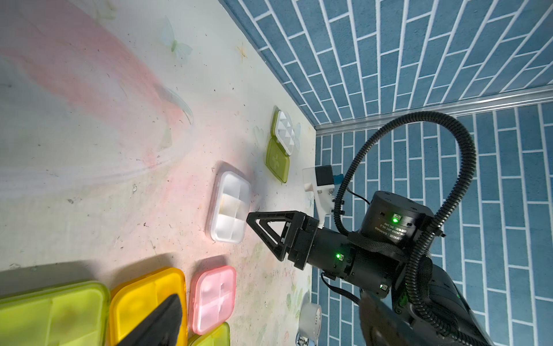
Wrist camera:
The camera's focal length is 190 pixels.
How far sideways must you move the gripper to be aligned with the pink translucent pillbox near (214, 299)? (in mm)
From here, 77 mm to the left.
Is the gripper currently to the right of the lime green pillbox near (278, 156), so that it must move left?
no
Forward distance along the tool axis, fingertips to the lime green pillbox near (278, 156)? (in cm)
The lime green pillbox near (278, 156) is 36.8 cm ahead.
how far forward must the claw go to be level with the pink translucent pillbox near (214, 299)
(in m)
Still 0.111 m.
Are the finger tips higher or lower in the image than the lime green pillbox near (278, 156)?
The finger tips are lower in the image.
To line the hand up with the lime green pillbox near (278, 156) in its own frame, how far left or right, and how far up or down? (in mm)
Aligning the claw with the lime green pillbox near (278, 156) in the gripper's frame takes 19 mm to the right and 59 mm down.
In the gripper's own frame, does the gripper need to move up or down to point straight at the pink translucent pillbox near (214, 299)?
In gripper coordinates, the vertical direction toward the pink translucent pillbox near (214, 299) is down.
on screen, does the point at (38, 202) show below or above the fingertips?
The point at (38, 202) appears above the fingertips in the photo.
